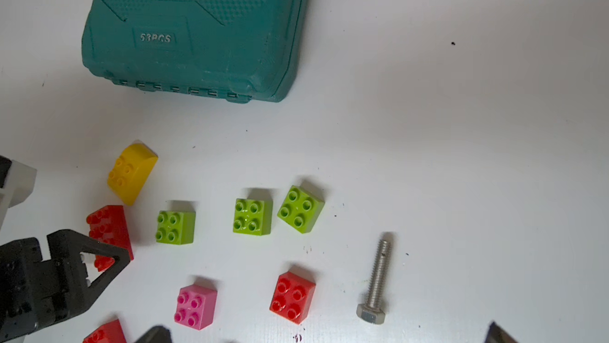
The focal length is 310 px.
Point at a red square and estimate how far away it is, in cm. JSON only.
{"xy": [293, 294], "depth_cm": 27.5}
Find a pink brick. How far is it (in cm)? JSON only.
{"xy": [195, 309], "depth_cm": 30.5}
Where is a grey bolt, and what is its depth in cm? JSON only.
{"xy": [369, 311], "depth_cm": 26.1}
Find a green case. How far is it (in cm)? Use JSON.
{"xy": [195, 19], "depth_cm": 30.3}
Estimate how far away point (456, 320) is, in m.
0.259
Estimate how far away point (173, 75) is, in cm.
30.5
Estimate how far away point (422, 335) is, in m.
0.264
